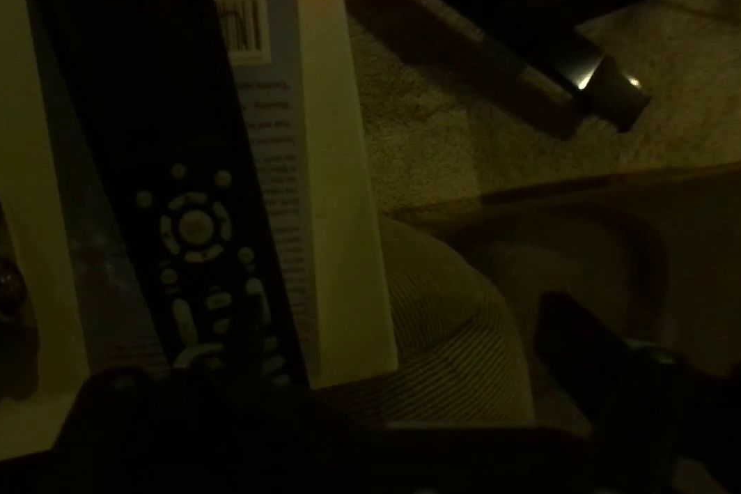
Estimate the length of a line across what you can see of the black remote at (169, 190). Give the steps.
Real span ≈ 5.6 cm
Edges: (113, 212), (253, 160)
Span in pixels = √((253 − 113)² + (212 − 160)²) = 149 px
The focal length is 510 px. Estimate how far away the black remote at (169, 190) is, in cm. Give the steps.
Depth = focal length × real span ÷ span in pixels = 510 × 5.6 ÷ 149 = 19.2 cm
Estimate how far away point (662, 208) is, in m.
0.66
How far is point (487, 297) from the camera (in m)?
0.51
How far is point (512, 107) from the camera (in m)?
0.98
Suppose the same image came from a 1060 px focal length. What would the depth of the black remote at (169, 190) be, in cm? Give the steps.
Depth = focal length × real span ÷ span in pixels = 1060 × 5.6 ÷ 149 = 39.8 cm
